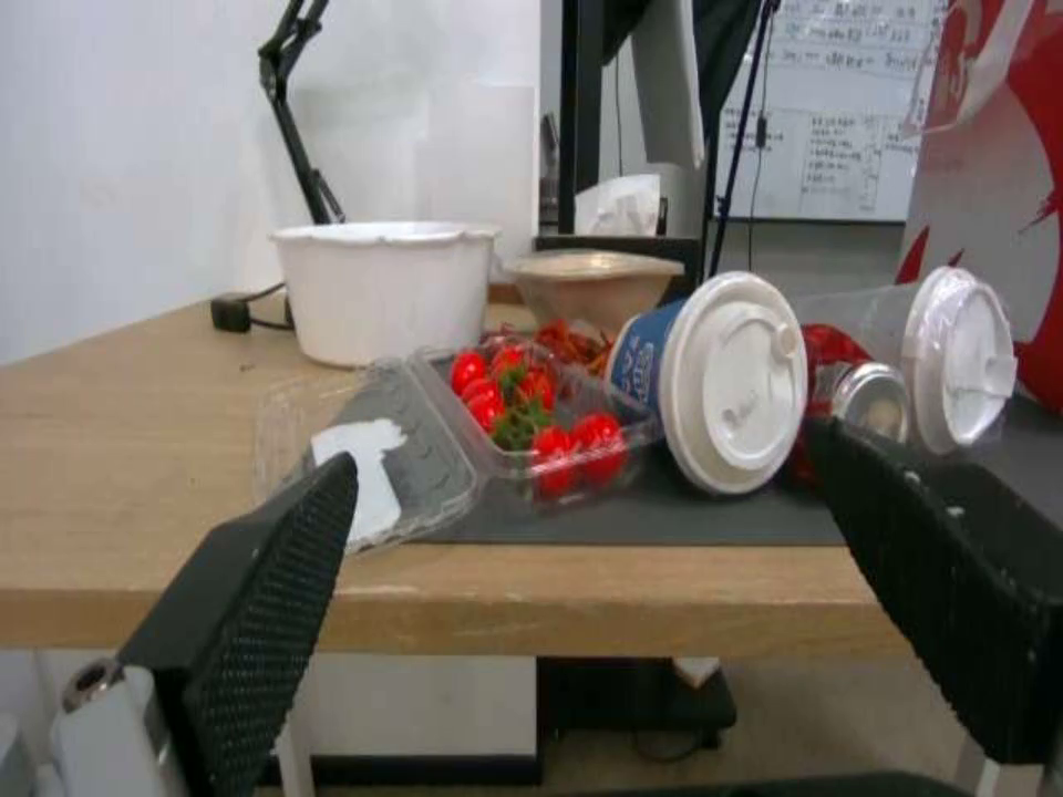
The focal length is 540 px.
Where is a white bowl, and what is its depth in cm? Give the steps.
Location: (382, 289)
Edges: (290, 297), (488, 288)
Apparent size = √((488 − 290)² + (297 − 288)²) = 198 px
True size ≈ 18.1 cm
Distance from the camera = focal length × true size ÷ apparent size = 540 × 18.1 ÷ 198 = 49.4 cm
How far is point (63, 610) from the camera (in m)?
0.217
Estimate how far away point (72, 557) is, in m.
0.234
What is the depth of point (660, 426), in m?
0.279
